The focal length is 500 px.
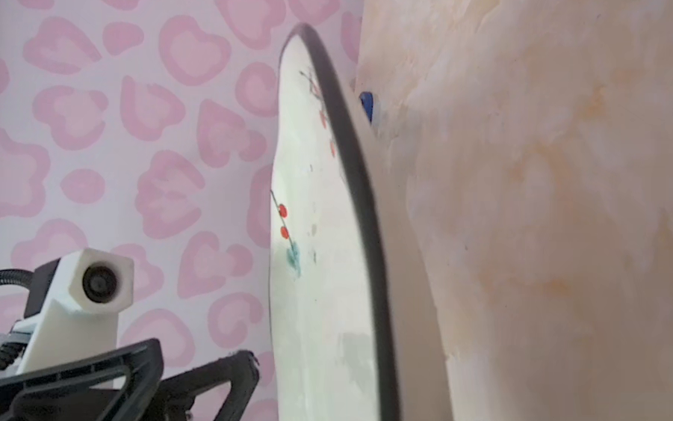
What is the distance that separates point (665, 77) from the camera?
0.16 m

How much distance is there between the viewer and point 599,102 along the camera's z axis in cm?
18.6

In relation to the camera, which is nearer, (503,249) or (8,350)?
(503,249)

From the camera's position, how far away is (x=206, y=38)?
583 mm

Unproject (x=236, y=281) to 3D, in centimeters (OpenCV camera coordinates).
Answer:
(-10.7, 7.3, 60.7)

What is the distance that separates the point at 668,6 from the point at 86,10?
1.825 feet

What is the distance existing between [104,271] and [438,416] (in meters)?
0.27

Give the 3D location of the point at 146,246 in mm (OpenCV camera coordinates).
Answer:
(-194, 33, 583)

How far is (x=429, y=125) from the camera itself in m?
0.34

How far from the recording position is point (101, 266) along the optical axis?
31.0 cm

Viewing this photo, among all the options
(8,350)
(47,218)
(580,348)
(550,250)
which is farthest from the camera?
(47,218)

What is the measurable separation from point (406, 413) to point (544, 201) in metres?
0.17

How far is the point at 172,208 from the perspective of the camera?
0.59m

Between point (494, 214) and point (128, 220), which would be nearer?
point (494, 214)

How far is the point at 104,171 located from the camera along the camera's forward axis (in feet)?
1.87

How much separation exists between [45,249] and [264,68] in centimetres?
27.9

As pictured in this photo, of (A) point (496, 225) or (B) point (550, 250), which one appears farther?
(A) point (496, 225)

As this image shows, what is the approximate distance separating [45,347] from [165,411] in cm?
6.7

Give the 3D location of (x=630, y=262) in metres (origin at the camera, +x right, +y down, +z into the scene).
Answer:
(0.106, 0.018, 0.166)

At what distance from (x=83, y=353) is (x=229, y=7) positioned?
40.8 cm

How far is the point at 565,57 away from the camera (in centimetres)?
20.8

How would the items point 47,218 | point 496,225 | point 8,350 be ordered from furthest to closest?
point 47,218
point 8,350
point 496,225

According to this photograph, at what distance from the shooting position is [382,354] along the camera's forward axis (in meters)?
0.07
